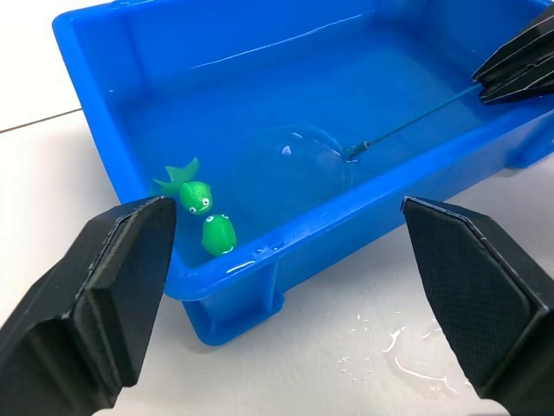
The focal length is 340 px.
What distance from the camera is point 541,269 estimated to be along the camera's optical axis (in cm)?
6.1

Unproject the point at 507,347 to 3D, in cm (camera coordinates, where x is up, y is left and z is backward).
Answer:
(-2.6, -4.2, -6.1)

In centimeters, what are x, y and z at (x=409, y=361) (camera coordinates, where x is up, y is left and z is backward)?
(-8.7, -7.4, -18.7)

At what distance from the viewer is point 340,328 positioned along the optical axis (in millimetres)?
195

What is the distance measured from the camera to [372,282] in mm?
209

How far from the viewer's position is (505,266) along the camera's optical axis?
0.202ft

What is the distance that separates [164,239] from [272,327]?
0.12 metres

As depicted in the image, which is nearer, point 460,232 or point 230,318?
point 460,232

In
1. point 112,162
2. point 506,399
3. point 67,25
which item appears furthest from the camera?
point 67,25

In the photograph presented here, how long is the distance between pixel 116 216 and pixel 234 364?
139mm

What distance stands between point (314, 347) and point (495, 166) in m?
0.18

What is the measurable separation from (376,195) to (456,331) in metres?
0.07

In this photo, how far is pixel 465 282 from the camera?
0.07m

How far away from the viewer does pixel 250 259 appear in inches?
4.67

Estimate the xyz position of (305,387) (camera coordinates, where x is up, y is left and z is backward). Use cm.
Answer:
(-9.7, -1.5, -17.9)

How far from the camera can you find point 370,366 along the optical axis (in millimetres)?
186

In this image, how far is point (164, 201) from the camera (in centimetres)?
8.7

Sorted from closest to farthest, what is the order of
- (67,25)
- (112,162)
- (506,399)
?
(506,399) → (112,162) → (67,25)

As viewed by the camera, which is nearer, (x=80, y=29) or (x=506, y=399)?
(x=506, y=399)

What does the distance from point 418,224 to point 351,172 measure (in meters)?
0.14

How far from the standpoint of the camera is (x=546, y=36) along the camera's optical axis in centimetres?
17.1

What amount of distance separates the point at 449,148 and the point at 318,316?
115 millimetres

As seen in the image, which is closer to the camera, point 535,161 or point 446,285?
point 446,285
